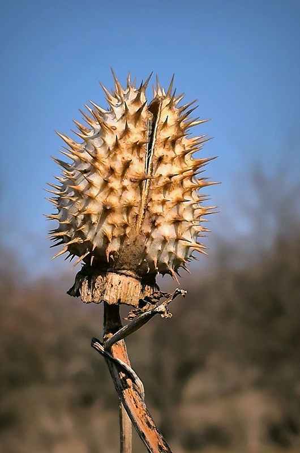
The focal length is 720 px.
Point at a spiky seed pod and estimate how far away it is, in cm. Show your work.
Pixel: (133, 185)
Edge pixels: (121, 270), (148, 78)
Size in pixels = √((148 − 121)² + (270 − 78)²) = 194 px
Physical size ≈ 4.5 cm
Distance from the camera = focal length × physical size ÷ size in pixels = 720 × 4.5 ÷ 194 = 16.7 cm
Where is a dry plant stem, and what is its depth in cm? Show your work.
Pixel: (143, 319)
Edge pixels: (104, 346), (185, 291)
Size in pixels = √((185 − 104)² + (346 − 291)²) = 98 px
Physical size ≈ 2.1 cm
Distance from the camera = focal length × physical size ÷ size in pixels = 720 × 2.1 ÷ 98 = 15.4 cm
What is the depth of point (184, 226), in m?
0.17
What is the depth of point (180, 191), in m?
0.17
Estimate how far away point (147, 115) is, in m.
0.17
